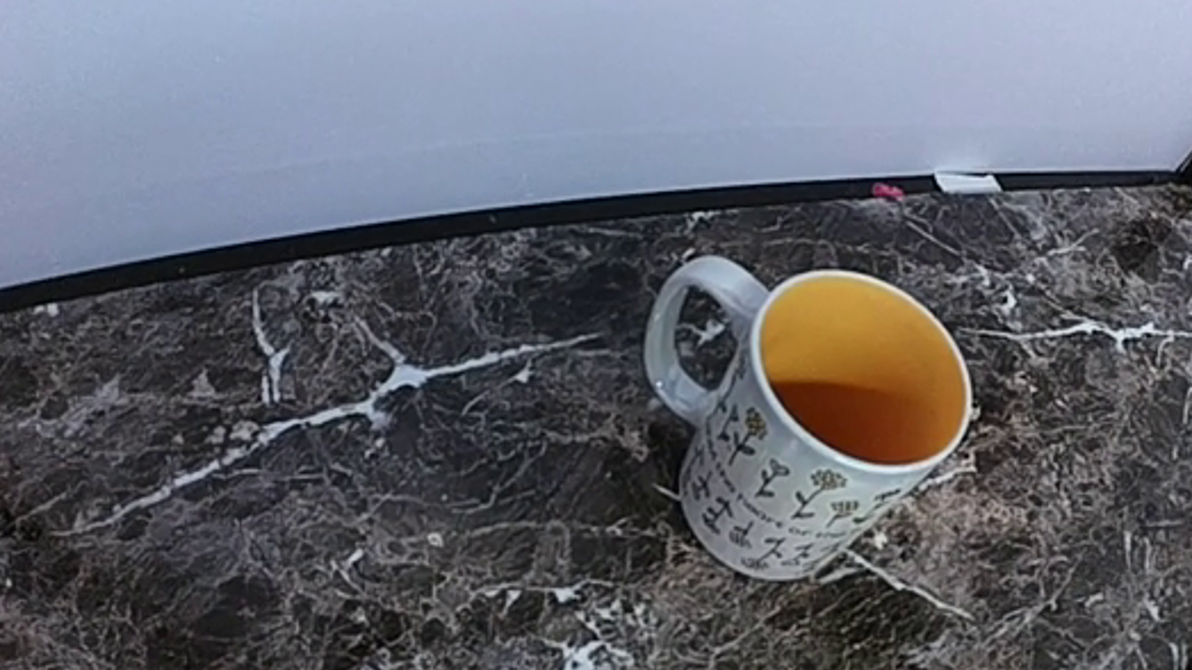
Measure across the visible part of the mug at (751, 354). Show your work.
Physical size ≈ 12.2 cm
Opposite edges: (676, 271), (888, 507)
Size in the image = √((888 − 676)² + (507 − 271)²) = 317 px
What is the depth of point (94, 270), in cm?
36.4
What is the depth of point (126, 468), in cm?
29.8
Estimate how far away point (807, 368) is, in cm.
33.5
